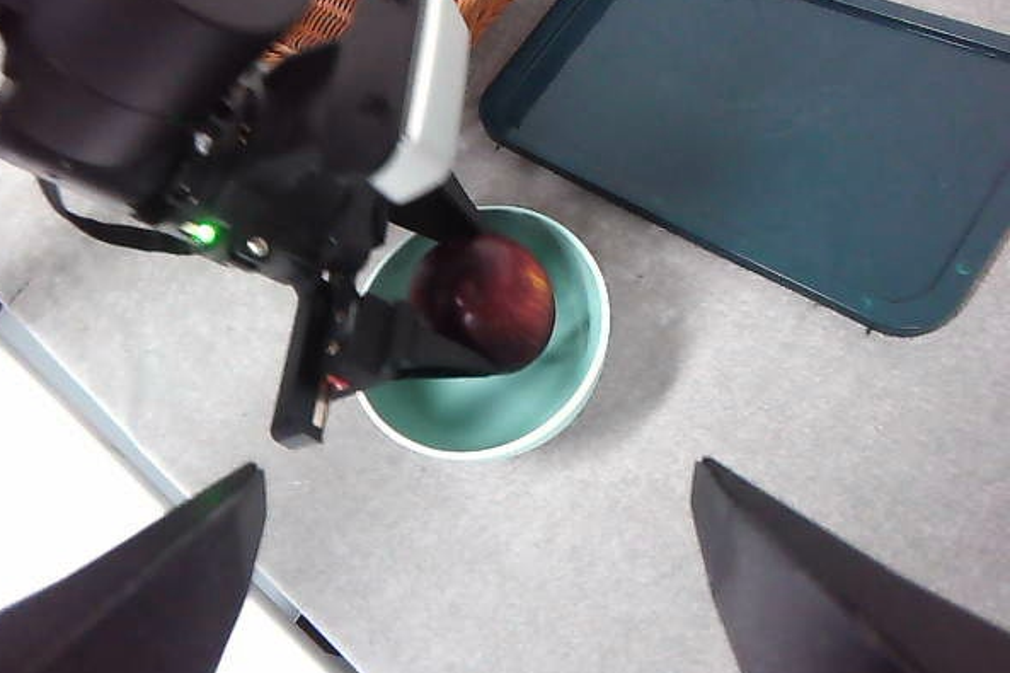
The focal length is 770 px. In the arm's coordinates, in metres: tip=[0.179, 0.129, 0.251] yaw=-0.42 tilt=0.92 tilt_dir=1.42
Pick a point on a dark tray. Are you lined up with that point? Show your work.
Dark tray: pixel (811, 128)
Where the gripper would land if lowered straight down: (660, 635)
Error right in the picture ≈ 0.100 m
Error up in the picture ≈ 0.230 m
Picture right, in the arm's axes = (cos(yaw), sin(yaw)) = (cos(-0.42), sin(-0.42)) = (0.913, -0.408)
Picture up, in the arm's axes = (-sin(yaw), cos(yaw)) = (0.408, 0.913)
Move = error right × picture right + error up × picture up = 0.100 × (0.913, -0.408) + 0.230 × (0.408, 0.913) = (0.185, 0.169) m
Goal = tip + move = (0.179, 0.129) + (0.185, 0.169) = (0.364, 0.298) m
Distance to move = √(0.185² + 0.169²) = 0.251 m
Lined up (within 0.02 m)? 0.251 ≥ 0.02, so no
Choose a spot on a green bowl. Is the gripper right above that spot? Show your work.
Green bowl: pixel (501, 414)
Where the gripper would land if lowered straight down: (660, 635)
Error right in the picture ≈ -0.055 m
Error up in the picture ≈ 0.086 m
Picture right, in the arm's axes = (cos(yaw), sin(yaw)) = (cos(-0.42), sin(-0.42)) = (0.913, -0.408)
Picture up, in the arm's axes = (-sin(yaw), cos(yaw)) = (0.408, 0.913)
Move = error right × picture right + error up × picture up = -0.055 × (0.913, -0.408) + 0.086 × (0.408, 0.913) = (-0.015, 0.101) m
Goal = tip + move = (0.179, 0.129) + (-0.015, 0.101) = (0.164, 0.230) m
Distance to move = √((-0.015)² + 0.101²) = 0.102 m
Lined up (within 0.02 m)? 0.102 ≥ 0.02, so no
